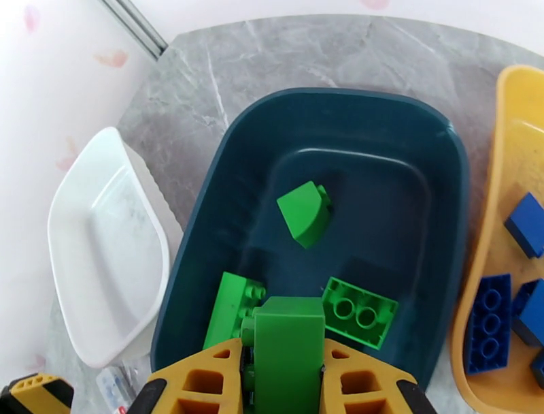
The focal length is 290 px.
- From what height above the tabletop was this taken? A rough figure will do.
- 21 centimeters.
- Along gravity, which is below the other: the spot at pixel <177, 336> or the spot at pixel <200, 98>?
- The spot at pixel <200, 98>.
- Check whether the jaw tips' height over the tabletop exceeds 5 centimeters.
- Yes.
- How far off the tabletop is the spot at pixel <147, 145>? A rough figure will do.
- 0 centimeters.
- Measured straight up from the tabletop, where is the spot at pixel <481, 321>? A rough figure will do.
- 2 centimeters.
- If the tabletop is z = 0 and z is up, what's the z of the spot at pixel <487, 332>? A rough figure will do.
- 2 centimeters.
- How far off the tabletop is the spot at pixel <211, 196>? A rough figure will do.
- 6 centimeters.
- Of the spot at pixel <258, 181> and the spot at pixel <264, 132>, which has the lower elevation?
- The spot at pixel <258, 181>.
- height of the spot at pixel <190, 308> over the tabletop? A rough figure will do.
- 4 centimeters.
